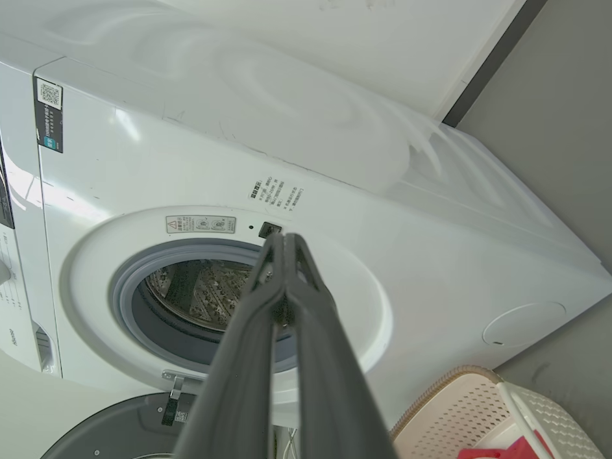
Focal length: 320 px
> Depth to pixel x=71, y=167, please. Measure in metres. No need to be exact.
I'd say 0.29 metres.
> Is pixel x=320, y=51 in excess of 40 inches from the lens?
no
